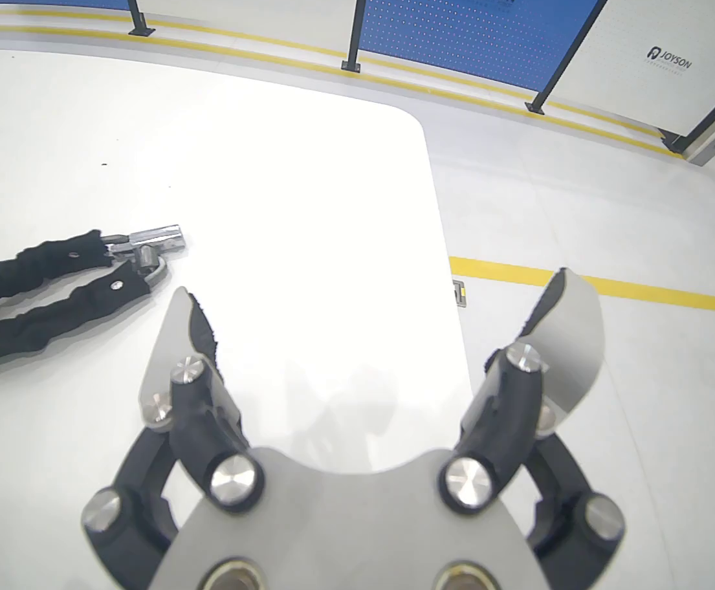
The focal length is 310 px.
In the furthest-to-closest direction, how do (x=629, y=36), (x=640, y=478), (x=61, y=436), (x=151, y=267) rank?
(x=629, y=36), (x=640, y=478), (x=151, y=267), (x=61, y=436)

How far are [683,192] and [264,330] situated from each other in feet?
10.121

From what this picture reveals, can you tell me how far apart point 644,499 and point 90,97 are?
5.372 ft

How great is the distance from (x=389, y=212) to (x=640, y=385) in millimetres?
1432

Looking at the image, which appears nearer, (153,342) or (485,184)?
(153,342)

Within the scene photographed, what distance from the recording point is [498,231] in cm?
148.3

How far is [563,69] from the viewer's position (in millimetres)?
1972

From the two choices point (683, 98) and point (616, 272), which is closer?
point (616, 272)

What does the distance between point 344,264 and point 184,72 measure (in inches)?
14.28

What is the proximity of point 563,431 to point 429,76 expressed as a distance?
2.365 metres

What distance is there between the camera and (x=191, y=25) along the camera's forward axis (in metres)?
1.952

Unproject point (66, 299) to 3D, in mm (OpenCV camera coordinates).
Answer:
(-189, 4, 192)

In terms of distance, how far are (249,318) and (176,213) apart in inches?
4.89

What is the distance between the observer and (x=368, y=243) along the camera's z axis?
287 millimetres

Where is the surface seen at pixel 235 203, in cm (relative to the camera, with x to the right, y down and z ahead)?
(-11.2, -8.5, 28.2)

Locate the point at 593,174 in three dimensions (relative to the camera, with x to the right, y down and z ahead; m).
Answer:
(1.542, -0.780, 1.911)

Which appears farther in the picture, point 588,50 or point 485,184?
point 588,50

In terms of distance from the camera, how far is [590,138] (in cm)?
217.6

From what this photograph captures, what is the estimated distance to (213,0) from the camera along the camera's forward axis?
5.818 feet

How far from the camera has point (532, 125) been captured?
2.120m

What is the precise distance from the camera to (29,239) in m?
0.226

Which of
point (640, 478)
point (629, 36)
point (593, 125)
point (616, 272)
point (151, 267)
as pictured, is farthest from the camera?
point (593, 125)

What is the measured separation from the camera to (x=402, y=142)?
1.254 feet
